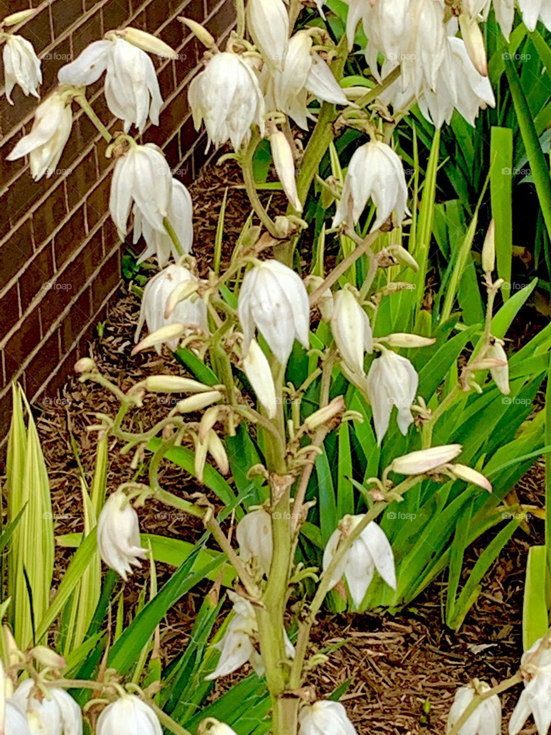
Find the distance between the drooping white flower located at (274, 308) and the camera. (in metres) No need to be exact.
~0.84m.
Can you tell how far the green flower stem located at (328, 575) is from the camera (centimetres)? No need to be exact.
~95cm.
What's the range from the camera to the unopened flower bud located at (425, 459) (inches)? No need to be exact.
~35in.
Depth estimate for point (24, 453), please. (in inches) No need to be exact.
~52in.
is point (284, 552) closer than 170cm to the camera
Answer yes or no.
Yes.
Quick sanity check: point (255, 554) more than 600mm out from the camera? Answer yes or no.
Yes.
